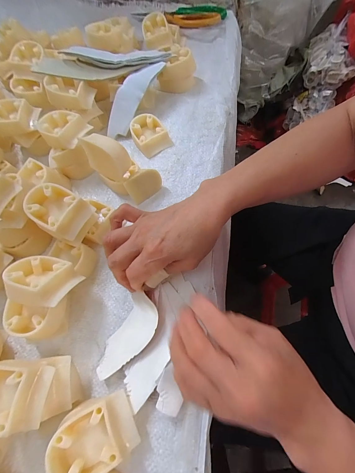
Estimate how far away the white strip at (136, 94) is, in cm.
35.0
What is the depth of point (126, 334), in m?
0.229
